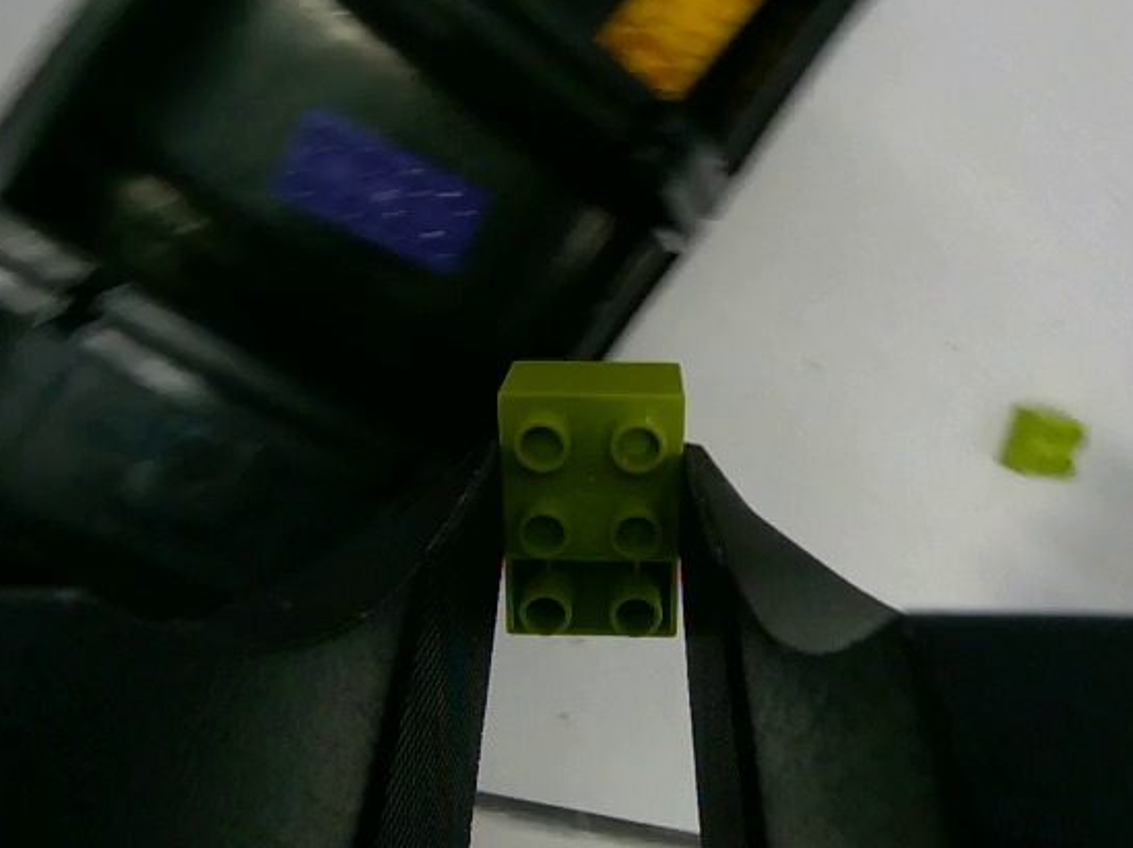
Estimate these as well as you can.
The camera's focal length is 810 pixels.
Width across the blue-purple lego at pixel (347,176), please. Answer: Around 0.032 m, I'd say.
How long is the blue-purple lego at pixel (347,176) please? Answer: Around 0.066 m, longest side.
Say how far the small lime-green lego at pixel (591,430) is from the blue-purple lego at pixel (347,176). Answer: Somewhere around 0.172 m.
In this picture, how far from the camera is the small lime-green lego at pixel (591,430)? Answer: It's 0.134 m away.
